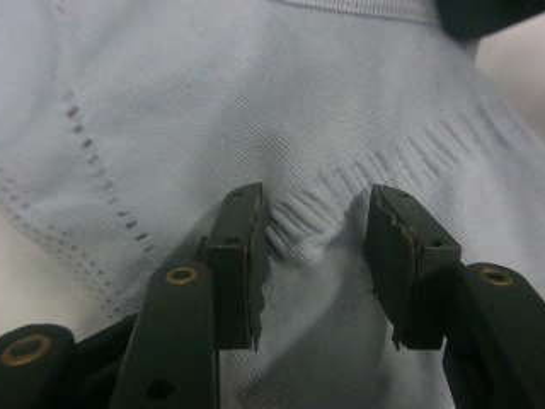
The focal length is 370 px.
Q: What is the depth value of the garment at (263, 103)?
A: 11.7 centimetres
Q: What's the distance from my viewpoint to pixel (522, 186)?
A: 15.1 centimetres
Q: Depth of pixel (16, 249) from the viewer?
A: 12.7 centimetres
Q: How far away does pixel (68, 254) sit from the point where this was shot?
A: 9.5 centimetres
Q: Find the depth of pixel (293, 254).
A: 10.5 centimetres
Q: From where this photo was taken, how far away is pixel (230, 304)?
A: 7.5 centimetres
